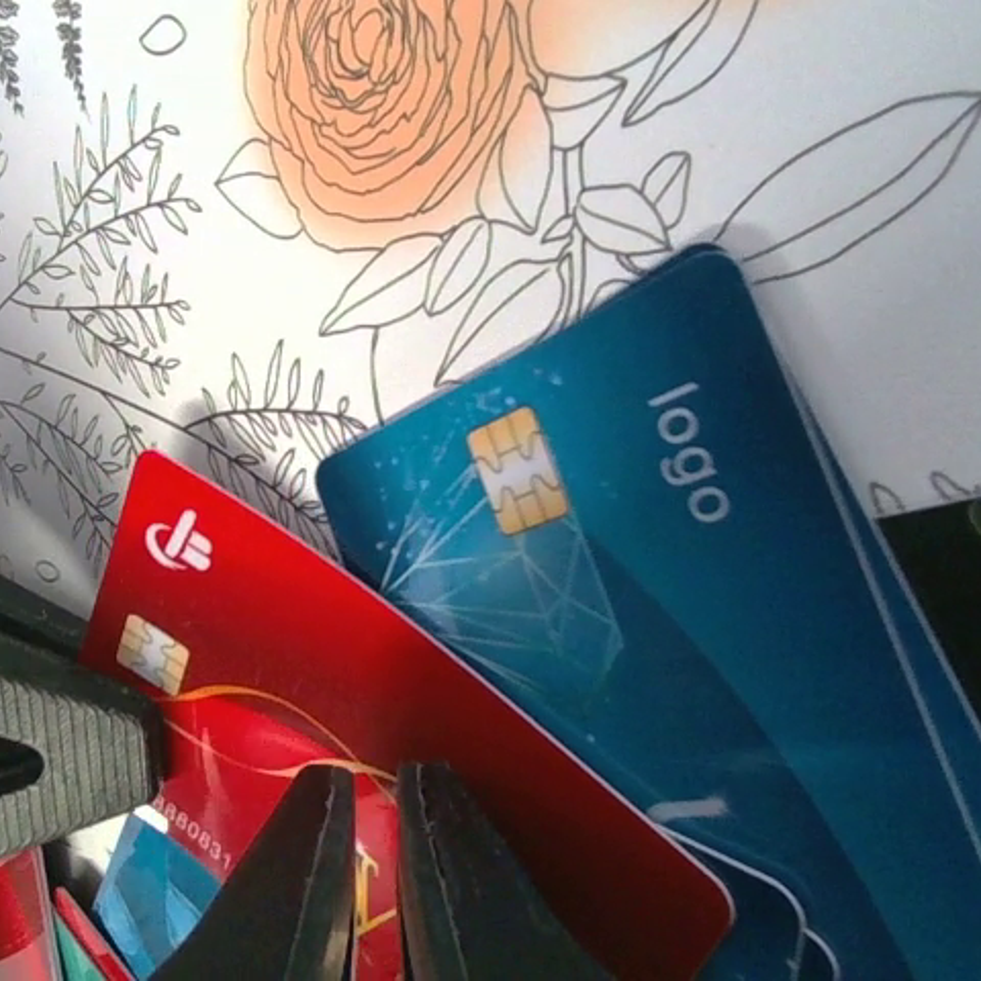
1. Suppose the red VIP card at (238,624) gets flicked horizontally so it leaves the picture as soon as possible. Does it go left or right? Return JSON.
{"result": "left"}
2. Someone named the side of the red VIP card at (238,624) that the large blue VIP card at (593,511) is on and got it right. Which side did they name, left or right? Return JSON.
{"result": "right"}
